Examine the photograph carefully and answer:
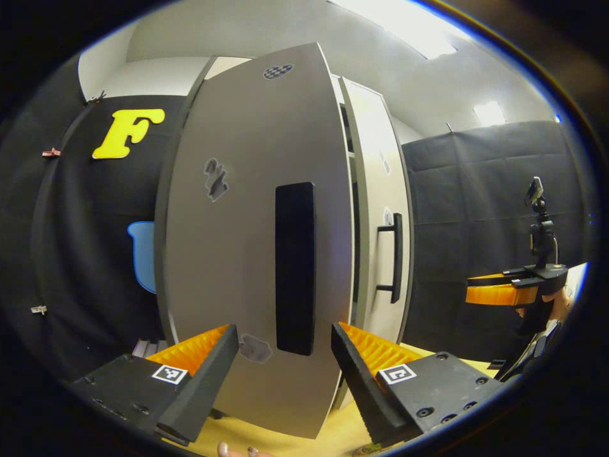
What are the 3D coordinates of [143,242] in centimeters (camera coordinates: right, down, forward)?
(-61.5, 6.1, 60.1)

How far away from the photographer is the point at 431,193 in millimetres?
1088

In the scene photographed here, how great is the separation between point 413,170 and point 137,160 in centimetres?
156.2

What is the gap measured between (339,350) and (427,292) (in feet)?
3.935

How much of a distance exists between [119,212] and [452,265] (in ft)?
5.400

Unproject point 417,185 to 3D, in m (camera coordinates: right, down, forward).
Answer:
(0.753, -0.319, 1.168)

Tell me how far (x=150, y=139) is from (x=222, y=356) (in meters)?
0.984

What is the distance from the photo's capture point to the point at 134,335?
0.500 m

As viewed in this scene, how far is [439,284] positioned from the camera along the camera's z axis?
0.961m

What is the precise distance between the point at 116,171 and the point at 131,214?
0.233 meters

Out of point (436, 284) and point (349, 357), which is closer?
point (349, 357)

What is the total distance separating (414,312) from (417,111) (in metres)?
2.198

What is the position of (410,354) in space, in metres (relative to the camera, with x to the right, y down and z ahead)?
(0.062, 0.079, 0.082)

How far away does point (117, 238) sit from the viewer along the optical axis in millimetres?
532

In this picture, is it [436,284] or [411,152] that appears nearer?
[436,284]

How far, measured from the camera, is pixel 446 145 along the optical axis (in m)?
0.981

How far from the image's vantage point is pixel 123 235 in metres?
0.550

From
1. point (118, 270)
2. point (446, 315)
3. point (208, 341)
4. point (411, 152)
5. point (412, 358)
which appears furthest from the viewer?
point (411, 152)

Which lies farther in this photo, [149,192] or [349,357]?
[149,192]

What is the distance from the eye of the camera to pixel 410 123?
74.34 inches

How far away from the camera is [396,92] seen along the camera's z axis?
1472 mm

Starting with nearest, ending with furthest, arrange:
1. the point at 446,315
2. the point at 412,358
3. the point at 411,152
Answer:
1. the point at 412,358
2. the point at 446,315
3. the point at 411,152

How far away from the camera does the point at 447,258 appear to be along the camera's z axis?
95.9cm
